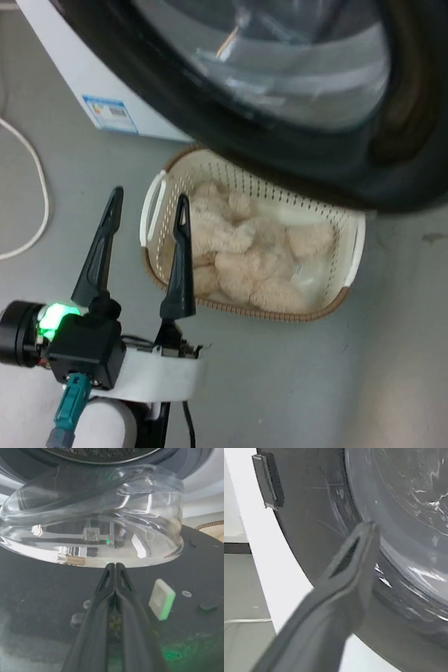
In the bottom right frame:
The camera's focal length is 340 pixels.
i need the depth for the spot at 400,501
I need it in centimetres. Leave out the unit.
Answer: 42.6
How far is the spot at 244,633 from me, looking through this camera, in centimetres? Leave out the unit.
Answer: 95.3
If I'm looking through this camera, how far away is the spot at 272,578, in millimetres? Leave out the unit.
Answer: 521
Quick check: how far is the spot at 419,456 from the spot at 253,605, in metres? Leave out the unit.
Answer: 0.754
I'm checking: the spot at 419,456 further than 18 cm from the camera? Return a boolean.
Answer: True
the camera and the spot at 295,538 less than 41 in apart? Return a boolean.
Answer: True
